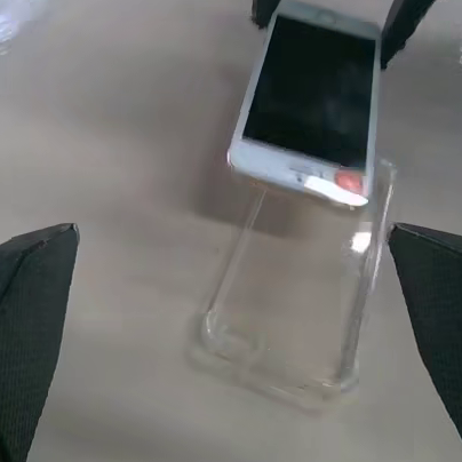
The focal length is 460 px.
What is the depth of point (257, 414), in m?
0.15
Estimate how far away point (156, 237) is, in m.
0.19
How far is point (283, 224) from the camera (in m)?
0.20
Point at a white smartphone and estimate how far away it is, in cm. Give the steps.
Location: (304, 130)
Edges: (250, 83), (375, 118)
Size in pixels = √((375 − 250)² + (118 − 83)²) = 130 px
Actual size ≈ 5.5 cm
Depth = focal length × actual size ÷ size in pixels = 460 × 5.5 ÷ 130 = 19.5 cm
